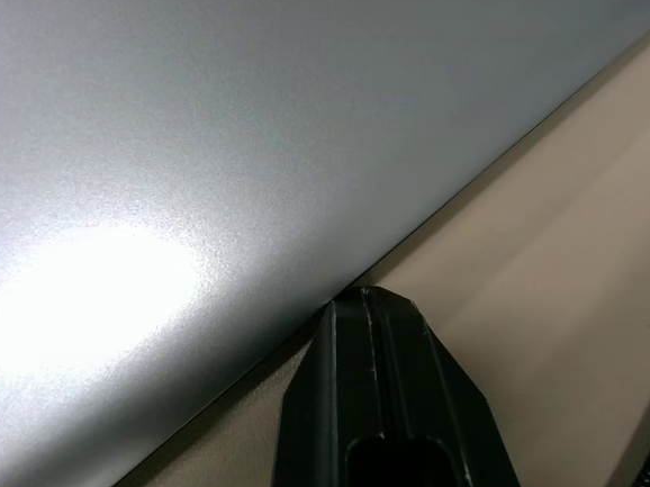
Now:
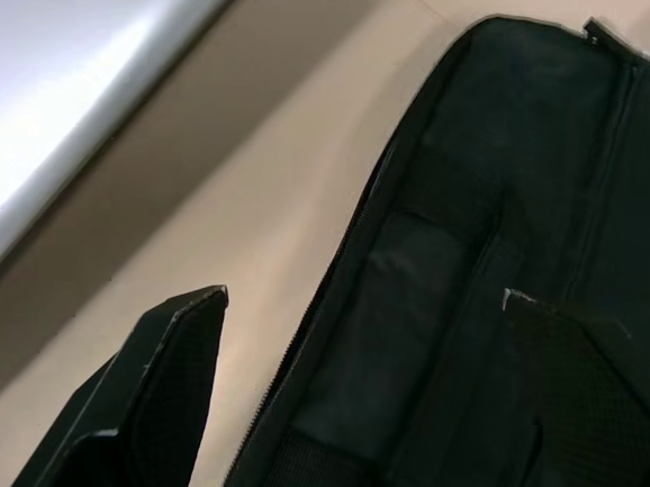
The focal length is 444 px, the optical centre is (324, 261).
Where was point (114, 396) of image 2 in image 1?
on the gripper
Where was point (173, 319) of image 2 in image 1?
on the gripper
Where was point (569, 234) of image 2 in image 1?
out of view
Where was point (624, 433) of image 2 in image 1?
on the gripper
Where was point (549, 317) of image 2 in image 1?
on the gripper
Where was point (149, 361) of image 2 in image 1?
on the gripper
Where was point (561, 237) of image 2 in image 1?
out of view
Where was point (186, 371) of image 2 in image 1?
on the gripper
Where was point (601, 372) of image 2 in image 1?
on the gripper
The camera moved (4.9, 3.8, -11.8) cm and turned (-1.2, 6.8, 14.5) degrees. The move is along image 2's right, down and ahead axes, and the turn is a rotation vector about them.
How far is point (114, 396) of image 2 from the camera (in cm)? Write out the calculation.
Match in image 1: it moves with the camera, so can't triangulate
Estimated depth: about 6.2 cm
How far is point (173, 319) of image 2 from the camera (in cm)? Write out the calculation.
Match in image 1: it moves with the camera, so can't triangulate
Estimated depth: about 7.6 cm
